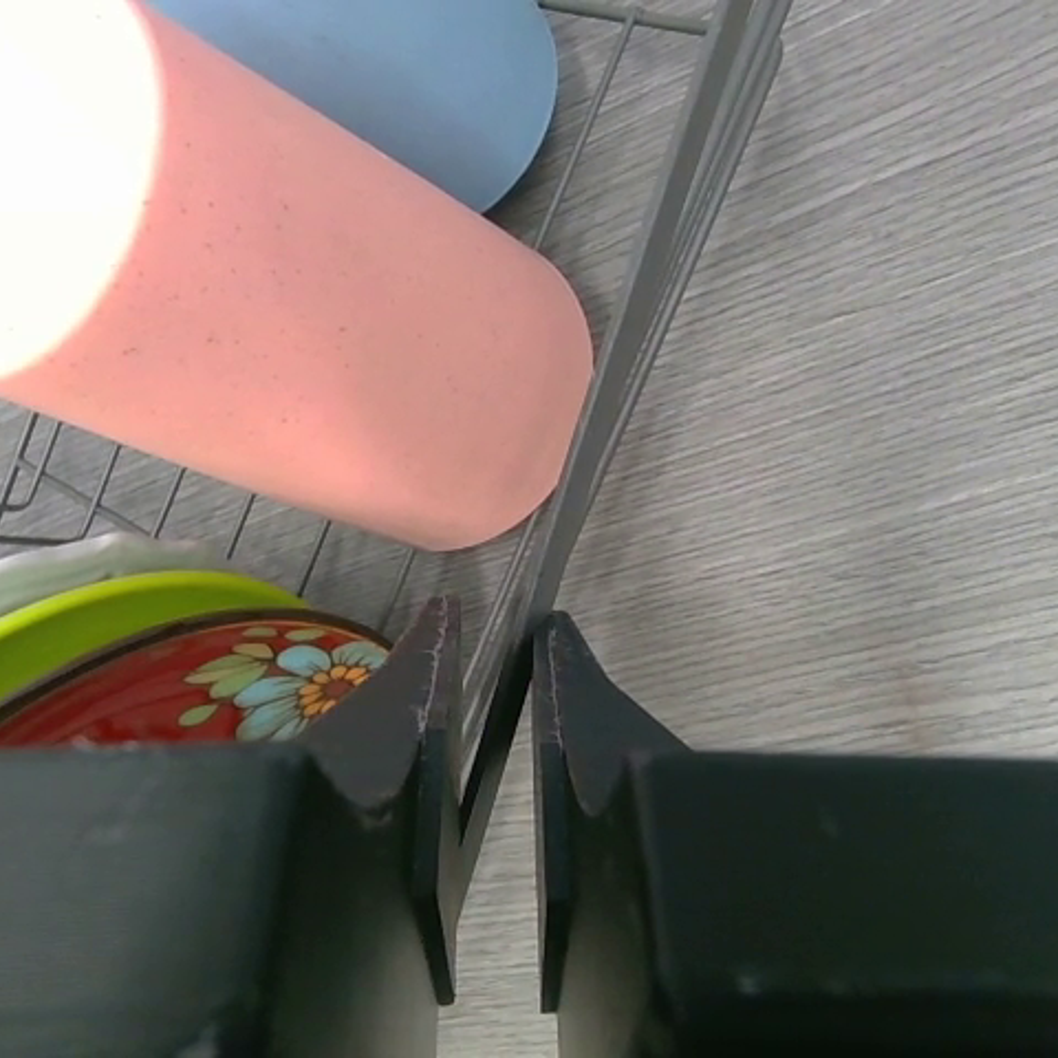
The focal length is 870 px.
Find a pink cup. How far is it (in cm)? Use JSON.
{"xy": [131, 243], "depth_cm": 10.8}
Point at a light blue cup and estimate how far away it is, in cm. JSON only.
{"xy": [444, 82], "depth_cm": 20.3}
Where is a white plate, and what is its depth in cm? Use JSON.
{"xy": [23, 578], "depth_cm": 16.6}
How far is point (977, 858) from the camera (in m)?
0.032
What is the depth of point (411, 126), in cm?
20.3
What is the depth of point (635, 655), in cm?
23.2
